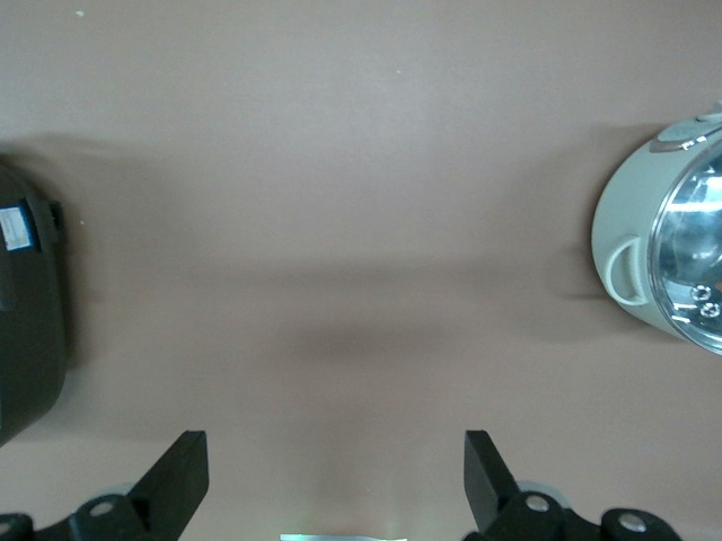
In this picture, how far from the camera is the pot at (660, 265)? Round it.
0.43 m
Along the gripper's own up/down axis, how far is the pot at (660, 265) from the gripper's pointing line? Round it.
0.05 m up
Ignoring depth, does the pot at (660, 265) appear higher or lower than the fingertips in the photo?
Higher
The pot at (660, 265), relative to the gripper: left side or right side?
Right
